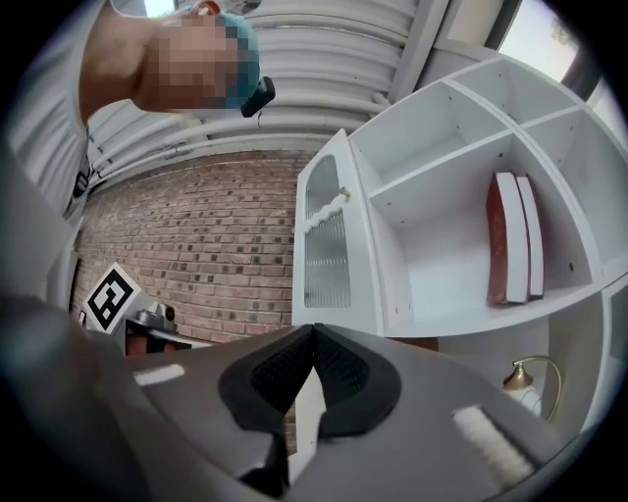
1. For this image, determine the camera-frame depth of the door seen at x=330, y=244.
41.3 centimetres
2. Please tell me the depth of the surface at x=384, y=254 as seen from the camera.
31.6 centimetres
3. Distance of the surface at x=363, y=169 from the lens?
42.7 centimetres
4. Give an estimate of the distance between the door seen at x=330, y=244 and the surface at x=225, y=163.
123.5 centimetres
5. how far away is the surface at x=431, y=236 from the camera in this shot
40.7 centimetres
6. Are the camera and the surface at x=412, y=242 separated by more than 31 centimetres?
Yes
